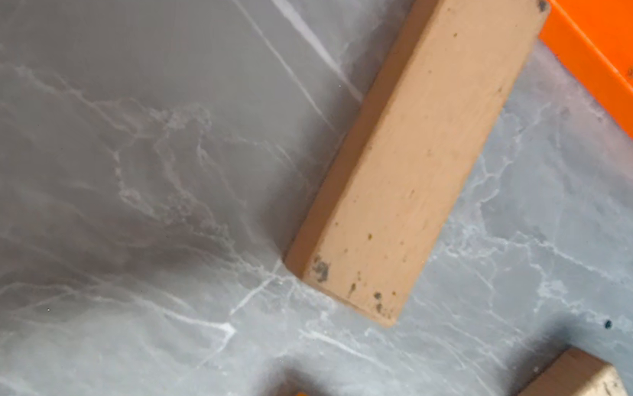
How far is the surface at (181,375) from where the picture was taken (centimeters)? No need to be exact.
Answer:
13
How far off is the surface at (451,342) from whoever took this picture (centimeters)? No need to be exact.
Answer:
16
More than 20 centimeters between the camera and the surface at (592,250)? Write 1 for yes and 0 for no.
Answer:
0
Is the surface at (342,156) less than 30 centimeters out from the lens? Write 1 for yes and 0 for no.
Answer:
1
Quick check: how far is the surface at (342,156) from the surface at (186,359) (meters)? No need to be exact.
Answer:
0.06
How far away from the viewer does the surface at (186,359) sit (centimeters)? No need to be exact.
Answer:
13
